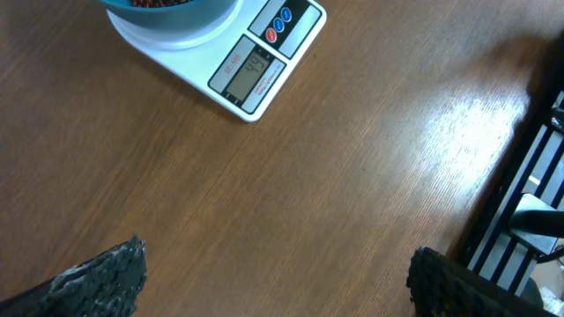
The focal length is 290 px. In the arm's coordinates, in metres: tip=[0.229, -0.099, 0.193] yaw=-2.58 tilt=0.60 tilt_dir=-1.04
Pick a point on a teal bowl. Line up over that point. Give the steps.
Teal bowl: at (189, 16)
Going straight down, the gripper lands at: (276, 218)
Error right in the picture ≈ -0.077 m
Error up in the picture ≈ 0.171 m
Picture right, in the arm's axes = (cos(yaw), sin(yaw)) = (cos(-2.58), sin(-2.58)) = (-0.846, -0.533)
Picture up, in the arm's axes = (-sin(yaw), cos(yaw)) = (0.533, -0.846)
Move = error right × picture right + error up × picture up = -0.077 × (-0.846, -0.533) + 0.171 × (0.533, -0.846) = (0.156, -0.104) m
New position = tip + move = (0.229, -0.099) + (0.156, -0.104) = (0.385, -0.203) m
Length of the move = √(0.156² + (-0.104)²) = 0.187 m
Lined up before the move (within 0.02 m)? 0.187 ≥ 0.02, so no
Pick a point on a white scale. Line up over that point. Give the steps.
White scale: at (235, 57)
Going straight down, the gripper lands at: (276, 218)
Error right in the picture ≈ -0.045 m
Error up in the picture ≈ 0.165 m
Picture right, in the arm's axes = (cos(yaw), sin(yaw)) = (cos(-2.58), sin(-2.58)) = (-0.846, -0.533)
Picture up, in the arm's axes = (-sin(yaw), cos(yaw)) = (0.533, -0.846)
Move = error right × picture right + error up × picture up = -0.045 × (-0.846, -0.533) + 0.165 × (0.533, -0.846) = (0.126, -0.116) m
New position = tip + move = (0.229, -0.099) + (0.126, -0.116) = (0.355, -0.215) m
Length of the move = √(0.126² + (-0.116)²) = 0.171 m
Lined up before the move (within 0.02 m)? 0.171 ≥ 0.02, so no
